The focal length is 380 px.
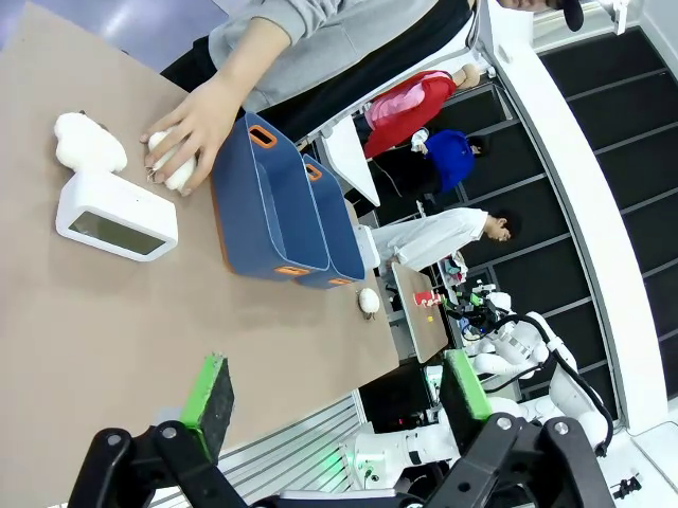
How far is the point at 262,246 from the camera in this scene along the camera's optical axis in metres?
0.547

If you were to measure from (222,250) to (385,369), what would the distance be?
0.673 metres

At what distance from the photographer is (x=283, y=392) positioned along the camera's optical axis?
59.9 cm

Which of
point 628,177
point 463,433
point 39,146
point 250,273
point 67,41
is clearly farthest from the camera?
point 628,177

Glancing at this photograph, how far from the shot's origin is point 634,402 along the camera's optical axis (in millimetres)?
3207

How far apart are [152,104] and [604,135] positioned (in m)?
4.437

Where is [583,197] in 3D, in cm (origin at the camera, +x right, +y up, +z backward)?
(261.0, 66.6, -348.8)

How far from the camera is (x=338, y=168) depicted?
144.2cm

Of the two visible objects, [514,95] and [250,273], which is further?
[514,95]

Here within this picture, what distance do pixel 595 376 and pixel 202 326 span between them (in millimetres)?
4632

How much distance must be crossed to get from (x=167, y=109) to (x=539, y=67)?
14.552 ft

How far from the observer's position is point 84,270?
34.1 cm

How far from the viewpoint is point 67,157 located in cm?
32.4

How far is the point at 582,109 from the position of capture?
343.4cm

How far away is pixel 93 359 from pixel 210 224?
0.300m

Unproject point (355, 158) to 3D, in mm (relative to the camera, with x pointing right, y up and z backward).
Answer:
(78, 471, -1737)

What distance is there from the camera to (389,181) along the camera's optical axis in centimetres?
357.6

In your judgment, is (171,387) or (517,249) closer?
(171,387)

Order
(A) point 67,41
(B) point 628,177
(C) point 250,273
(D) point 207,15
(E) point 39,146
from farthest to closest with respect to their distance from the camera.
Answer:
(B) point 628,177 > (D) point 207,15 > (C) point 250,273 > (A) point 67,41 > (E) point 39,146

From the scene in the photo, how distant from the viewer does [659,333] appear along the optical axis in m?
3.156

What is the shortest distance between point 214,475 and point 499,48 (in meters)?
4.630

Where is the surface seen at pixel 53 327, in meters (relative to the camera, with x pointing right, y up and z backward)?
(-0.267, -0.064, -0.287)

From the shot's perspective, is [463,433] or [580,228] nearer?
[463,433]
